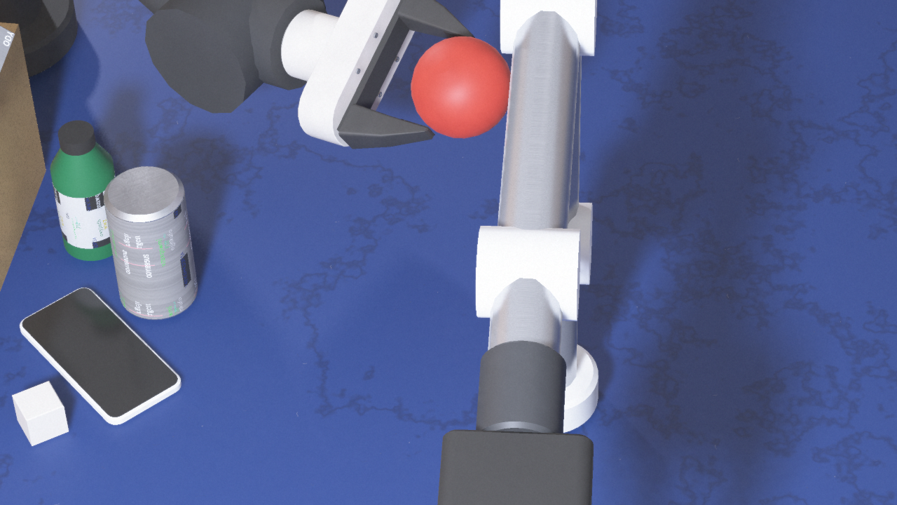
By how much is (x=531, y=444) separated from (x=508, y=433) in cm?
1.7

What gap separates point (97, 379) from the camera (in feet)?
7.107

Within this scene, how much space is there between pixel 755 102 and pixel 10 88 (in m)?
0.668

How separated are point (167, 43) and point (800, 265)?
57.1 cm

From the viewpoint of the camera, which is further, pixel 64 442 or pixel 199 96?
pixel 199 96

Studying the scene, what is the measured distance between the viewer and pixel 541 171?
1812mm

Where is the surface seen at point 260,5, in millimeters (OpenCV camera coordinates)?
(-158, -208, 2221)

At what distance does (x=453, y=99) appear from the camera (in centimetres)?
211.2

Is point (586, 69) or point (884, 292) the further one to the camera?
point (586, 69)

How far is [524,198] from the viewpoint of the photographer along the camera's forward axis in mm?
1799

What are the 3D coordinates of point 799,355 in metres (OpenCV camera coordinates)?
(0.288, 0.085, 2.172)

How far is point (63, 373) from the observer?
2174mm

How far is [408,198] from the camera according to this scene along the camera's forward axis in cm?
232.0

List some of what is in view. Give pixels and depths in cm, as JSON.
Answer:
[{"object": "can", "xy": [151, 242], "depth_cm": 215.5}, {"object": "bottle", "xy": [82, 191], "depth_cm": 221.8}]

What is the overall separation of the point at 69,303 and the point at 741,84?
2.122ft

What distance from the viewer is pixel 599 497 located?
2071mm

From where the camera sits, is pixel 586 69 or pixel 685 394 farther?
pixel 586 69

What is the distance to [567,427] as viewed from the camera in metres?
2.113
